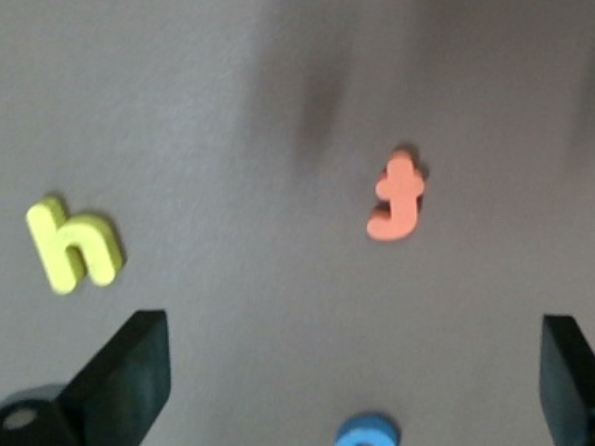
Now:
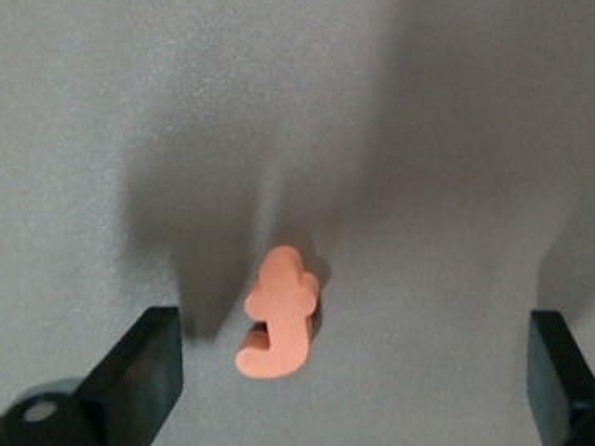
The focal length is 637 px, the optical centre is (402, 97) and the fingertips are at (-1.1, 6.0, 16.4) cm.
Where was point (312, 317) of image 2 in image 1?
[420, 198]
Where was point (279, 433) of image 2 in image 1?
[396, 280]
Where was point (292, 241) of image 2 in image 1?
[406, 147]
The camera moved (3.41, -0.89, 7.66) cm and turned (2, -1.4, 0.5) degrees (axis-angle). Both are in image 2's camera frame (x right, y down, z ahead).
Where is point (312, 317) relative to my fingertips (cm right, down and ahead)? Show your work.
Match in image 1: (420, 198)
Lens distortion: small
With the camera's turn undone = (420, 198) rotated by (-2, 1.4, -0.5) degrees = (437, 221)
Shift in x = 437 - 312 = 125 px
Pixels from centre = 437 - 402 = 35 px
Depth = (focal length * move right - pixels from centre * move ahead) / shift = (637 * 3.41 - 35 * 7.66) / 125 = (2172.17 - 268.1) / 125 = 1904.07 / 125 = 15.2 cm
Right of the camera = (x - centre x) * depth / focal length = (312 - 402) * 15.2 / 637 = -2.1 cm
Down from the camera = (y - centre y) * depth / focal length = (317 - 97) * 15.2 / 637 = 5.2 cm
From the fingertips = (right, down, depth) - fingertips = (-2.1, 5.2, 15.2) - (-1.1, 6.0, 16.4) = (-1.0, -0.8, -1.2) cm
Between the fingers? yes
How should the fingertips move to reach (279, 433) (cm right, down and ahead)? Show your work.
Match in image 1: (396, 280)
Lens distortion: small
With the camera's turn undone = (396, 280) rotated by (-2, 1.4, -0.5) degrees = (413, 304)
Shift in x = 413 - 279 = 134 px
Pixels from centre = 413 - 402 = 11 px
Depth = (focal length * move right - pixels from centre * move ahead) / shift = (637 * 3.41 - 11 * 7.66) / 134 = (2172.17 - 84.26) / 134 = 2087.91 / 134 = 15.6 cm
Right of the camera = (x - centre x) * depth / focal length = (279 - 402) * 15.6 / 637 = -3.0 cm
Down from the camera = (y - centre y) * depth / focal length = (433 - 97) * 15.6 / 637 = 8.2 cm
From the fingertips = (right, down, depth) - fingertips = (-3.0, 8.2, 15.6) - (-1.1, 6.0, 16.4) = (-1.9, 2.2, -0.8) cm
Between the fingers? no
